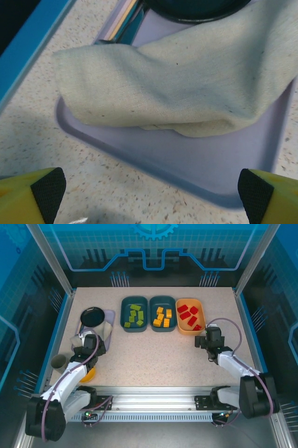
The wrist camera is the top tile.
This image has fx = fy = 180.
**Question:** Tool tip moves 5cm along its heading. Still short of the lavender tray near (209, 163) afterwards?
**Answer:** Yes

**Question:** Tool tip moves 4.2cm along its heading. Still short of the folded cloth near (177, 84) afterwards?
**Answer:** Yes

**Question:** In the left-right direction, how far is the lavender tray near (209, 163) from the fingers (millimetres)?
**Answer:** 53mm to the right

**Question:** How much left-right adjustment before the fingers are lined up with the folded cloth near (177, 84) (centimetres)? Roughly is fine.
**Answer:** 2cm to the right

